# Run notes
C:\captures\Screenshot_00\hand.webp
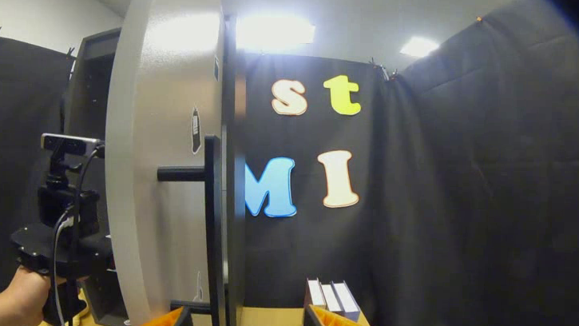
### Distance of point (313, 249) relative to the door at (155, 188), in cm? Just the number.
93.8

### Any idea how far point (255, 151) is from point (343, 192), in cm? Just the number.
43.4

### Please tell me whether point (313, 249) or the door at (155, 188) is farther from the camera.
point (313, 249)

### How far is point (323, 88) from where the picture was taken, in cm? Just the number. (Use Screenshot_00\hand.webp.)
137.2

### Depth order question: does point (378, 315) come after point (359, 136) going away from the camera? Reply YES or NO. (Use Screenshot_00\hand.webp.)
NO

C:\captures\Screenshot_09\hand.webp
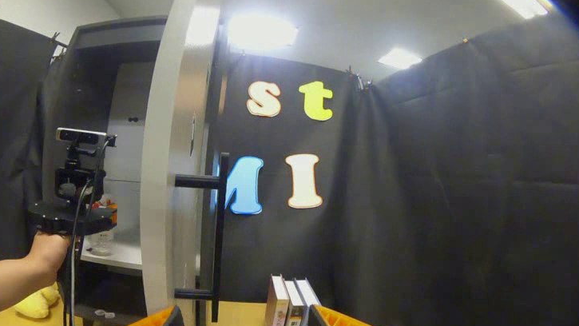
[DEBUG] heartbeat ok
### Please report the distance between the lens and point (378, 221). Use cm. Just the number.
105.9

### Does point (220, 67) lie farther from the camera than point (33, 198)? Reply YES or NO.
NO

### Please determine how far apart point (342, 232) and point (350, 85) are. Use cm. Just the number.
105.6

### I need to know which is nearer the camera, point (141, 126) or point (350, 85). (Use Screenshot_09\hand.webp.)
point (141, 126)

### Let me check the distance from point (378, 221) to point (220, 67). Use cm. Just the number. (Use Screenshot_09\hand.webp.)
93.5

